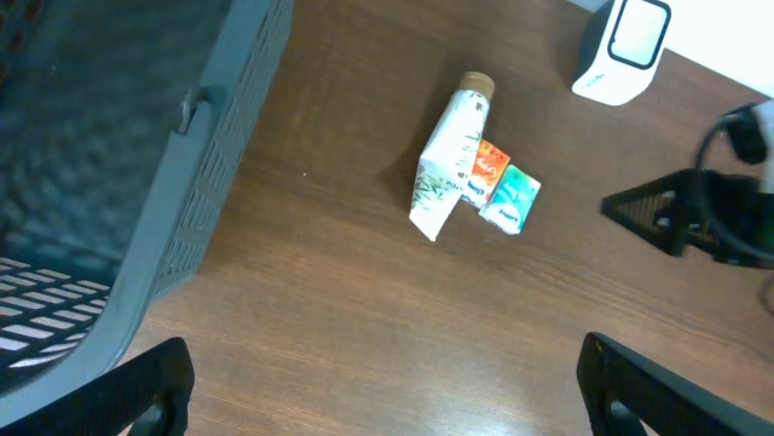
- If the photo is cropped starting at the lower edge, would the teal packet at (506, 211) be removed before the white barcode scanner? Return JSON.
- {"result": "yes"}
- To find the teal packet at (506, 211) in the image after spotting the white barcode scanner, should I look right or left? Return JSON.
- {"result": "left"}
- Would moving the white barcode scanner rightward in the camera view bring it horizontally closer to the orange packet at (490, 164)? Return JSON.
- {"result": "no"}
